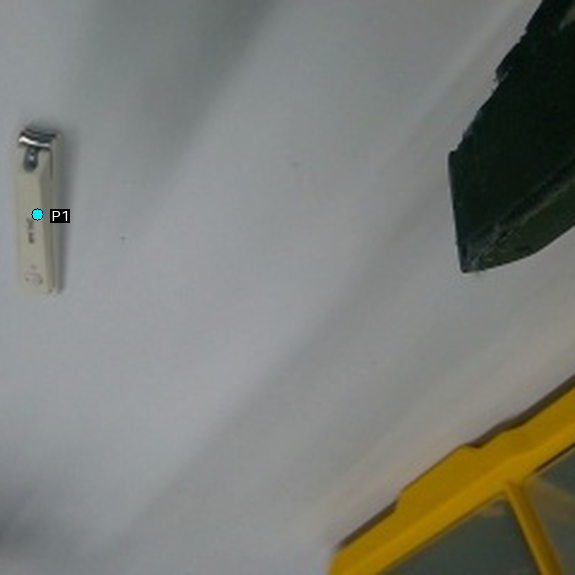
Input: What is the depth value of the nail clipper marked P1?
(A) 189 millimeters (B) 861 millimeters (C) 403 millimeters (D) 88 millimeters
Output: (A)
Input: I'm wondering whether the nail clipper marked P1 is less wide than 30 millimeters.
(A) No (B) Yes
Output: (B)
